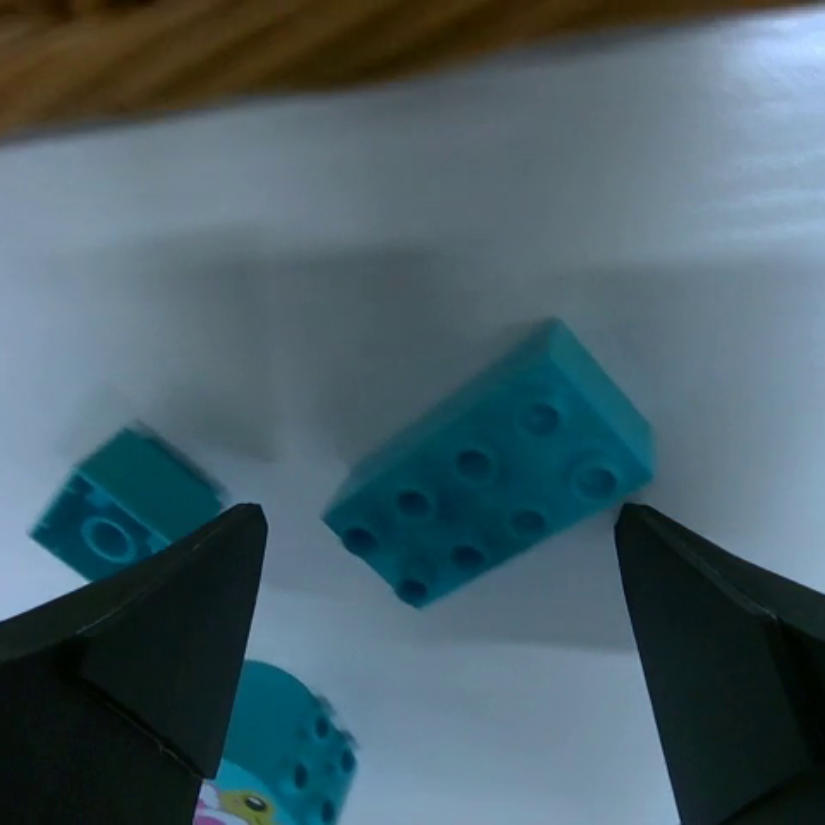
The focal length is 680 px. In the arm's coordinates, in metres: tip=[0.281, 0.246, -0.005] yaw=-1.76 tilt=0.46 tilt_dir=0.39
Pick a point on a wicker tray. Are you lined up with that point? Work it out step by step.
Wicker tray: at (150, 52)
Spot straight below the gripper: (439, 518)
Offset right in the image ≈ -0.013 m
Offset up in the image ≈ 0.090 m
Image right, in the arm's axes = (cos(yaw), sin(yaw)) = (cos(-1.76), sin(-1.76)) = (-0.188, -0.982)
Image up, in the arm's axes = (-sin(yaw), cos(yaw)) = (0.982, -0.188)
Move = offset right * image right + offset up * image up = -0.013 * (-0.188, -0.982) + 0.090 * (0.982, -0.188) = (0.091, -0.004) m
Target = tip + move = (0.281, 0.246) + (0.091, -0.004) = (0.372, 0.242) m
Length of the move = sqrt(0.091^2 + (-0.004)^2) = 0.091 m
Lined up (within 0.02 m)? 0.091 >= 0.02, so no
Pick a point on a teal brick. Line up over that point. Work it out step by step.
Teal brick: at (492, 461)
Spot straight below the gripper: (439, 518)
Offset right in the image ≈ 0.013 m
Offset up in the image ≈ 0.022 m
Image right, in the arm's axes = (cos(yaw), sin(yaw)) = (cos(-1.76), sin(-1.76)) = (-0.188, -0.982)
Image up, in the arm's axes = (-sin(yaw), cos(yaw)) = (0.982, -0.188)
Move = offset right * image right + offset up * image up = 0.013 * (-0.188, -0.982) + 0.022 * (0.982, -0.188) = (0.019, -0.017) m
Target = tip + move = (0.281, 0.246) + (0.019, -0.017) = (0.300, 0.229) m
Length of the move = sqrt(0.019^2 + (-0.017)^2) = 0.025 m
Lined up to begin with (within 0.02 m)? 0.025 >= 0.02, so no
